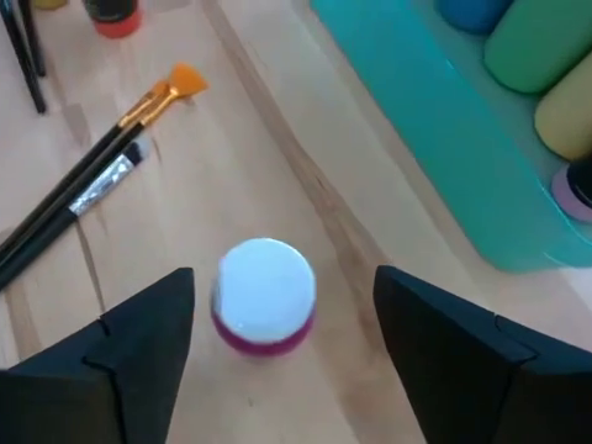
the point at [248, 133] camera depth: 227 mm
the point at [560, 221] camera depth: 157 mm
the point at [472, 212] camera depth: 202 mm
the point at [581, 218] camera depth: 220 mm
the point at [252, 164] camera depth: 220 mm
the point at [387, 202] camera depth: 219 mm
